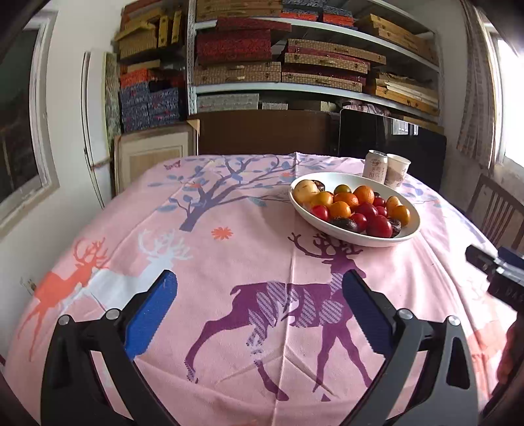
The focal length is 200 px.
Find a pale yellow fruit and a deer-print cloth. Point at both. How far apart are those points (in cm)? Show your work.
Pale yellow fruit: at (304, 190), depth ≈ 33.4 cm
Deer-print cloth: at (252, 333), depth ≈ 16.8 cm
Gap in the image plane ≈ 17.6 cm
Depth gap = 33.4 − 16.8 = 16.6 cm
Straight-line distance = √(gap in the image plane² + depth gap²) = √(17.6² + 16.6²) = 24.2 cm
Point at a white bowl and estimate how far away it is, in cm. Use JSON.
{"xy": [331, 179], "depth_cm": 43.2}
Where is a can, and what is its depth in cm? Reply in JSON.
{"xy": [375, 167], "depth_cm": 43.8}
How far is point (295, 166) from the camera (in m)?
0.55
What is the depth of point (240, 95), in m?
1.09
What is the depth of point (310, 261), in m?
0.25
